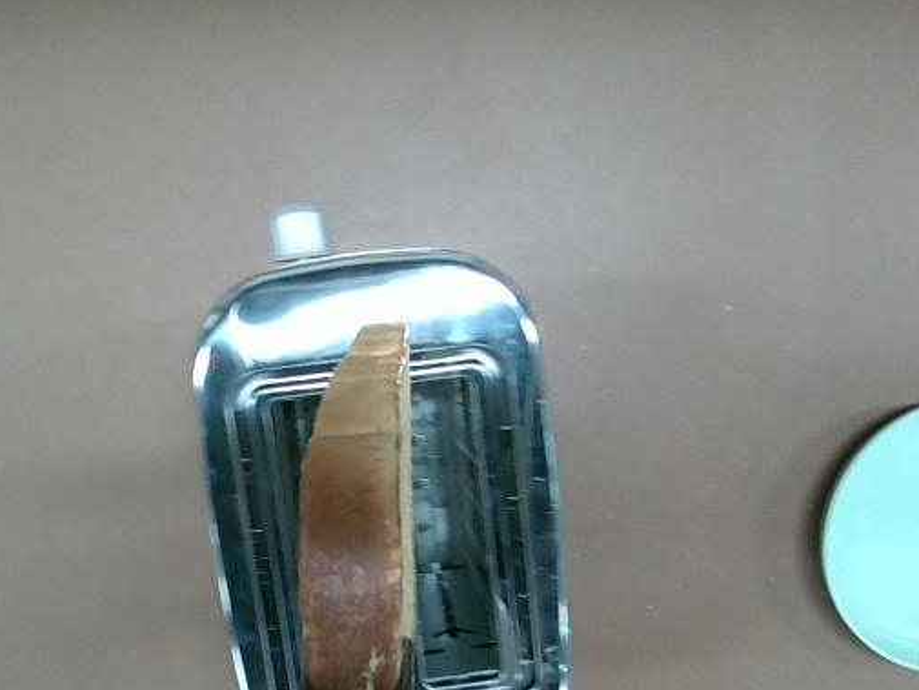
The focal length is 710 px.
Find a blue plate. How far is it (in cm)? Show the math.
Pixel: (901, 525)
Edges: (901, 416), (901, 663)
Size in pixels = 663 - 416 = 247 px
Actual size ≈ 18.0 cm
Distance from the camera = focal length · actual size / size in pixels = 710 · 18.0 / 247 = 51.7 cm
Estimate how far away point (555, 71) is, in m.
0.464
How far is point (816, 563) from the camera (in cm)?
50.9
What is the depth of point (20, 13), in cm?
44.8
